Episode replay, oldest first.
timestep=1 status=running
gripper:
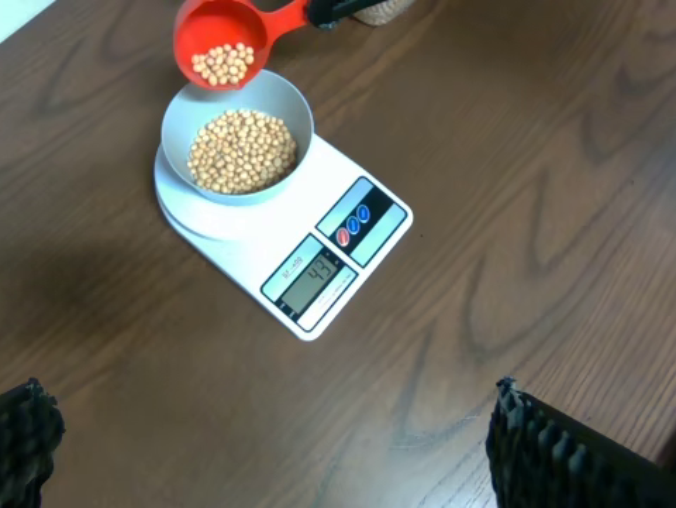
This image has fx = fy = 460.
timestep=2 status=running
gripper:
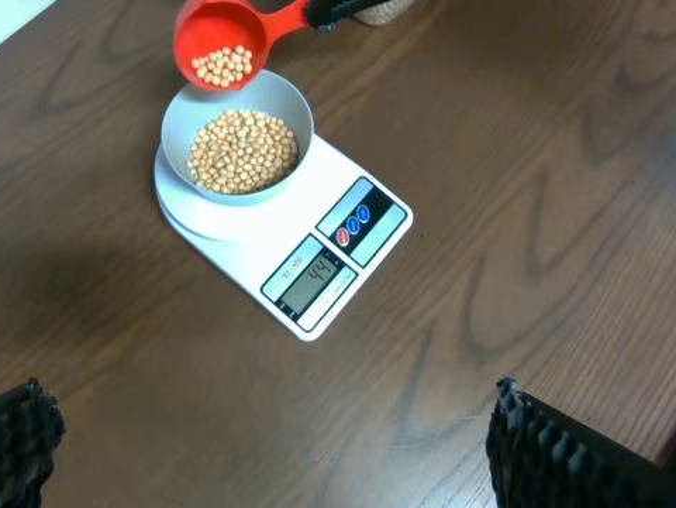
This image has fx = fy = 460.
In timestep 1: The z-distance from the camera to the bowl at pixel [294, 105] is 381 mm.
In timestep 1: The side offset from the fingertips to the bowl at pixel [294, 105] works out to 16 mm right.
